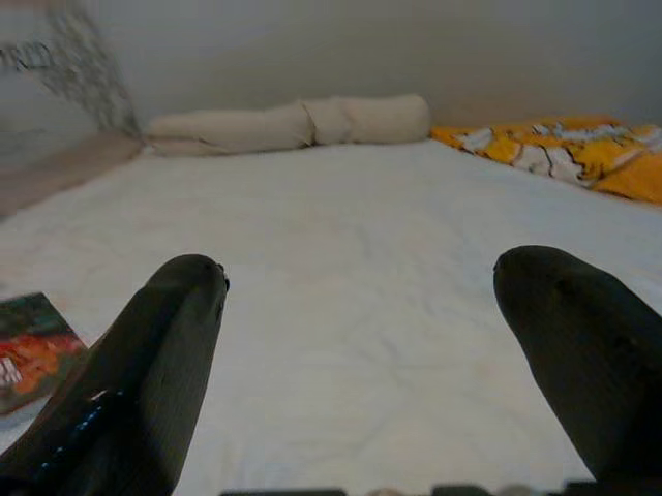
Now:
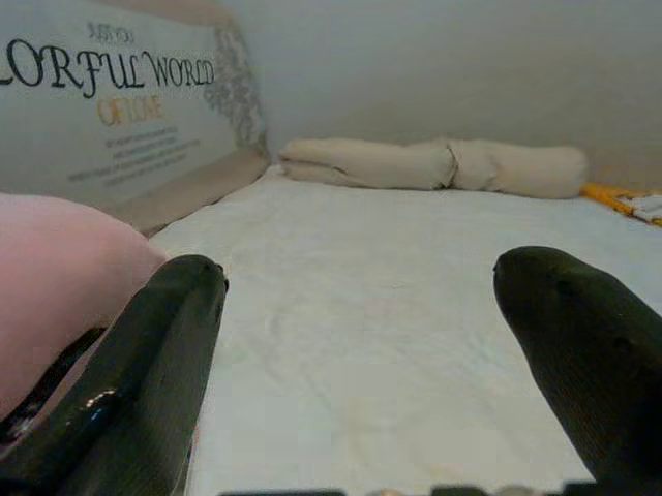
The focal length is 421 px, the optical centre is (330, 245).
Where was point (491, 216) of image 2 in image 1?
[337, 165]
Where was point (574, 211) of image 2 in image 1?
[416, 152]
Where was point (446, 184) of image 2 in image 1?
[309, 142]
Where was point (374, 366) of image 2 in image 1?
hidden
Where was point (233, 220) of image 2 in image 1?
[81, 201]
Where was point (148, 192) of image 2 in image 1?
out of view
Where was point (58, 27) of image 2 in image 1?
out of view
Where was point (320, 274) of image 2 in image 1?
[149, 235]
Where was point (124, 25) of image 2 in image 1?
out of view
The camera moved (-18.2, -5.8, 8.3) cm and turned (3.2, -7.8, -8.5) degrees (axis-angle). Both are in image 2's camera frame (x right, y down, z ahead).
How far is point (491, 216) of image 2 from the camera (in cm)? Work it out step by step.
Match in image 1: (337, 165)
Lens distortion: small
With the camera's turn undone = (337, 165) rotated by (-3.2, 7.8, 8.5) degrees = (404, 194)
Parallax in x = 404 − 491 = -87 px
Pixels from centre = 404 − 330 = 74 px
Depth = (focal length × move right − pixels from centre × move ahead) / parallax = (421 × (-18.2) − 74 × 8.3) / (-87) = (-7662.2 − 614.2) / (-87) = -8276.4 / (-87) = 95.1 cm
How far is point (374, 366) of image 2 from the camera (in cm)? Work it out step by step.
Match in image 1: hidden, so can't triangulate
Estimated depth ≈ 43.2 cm
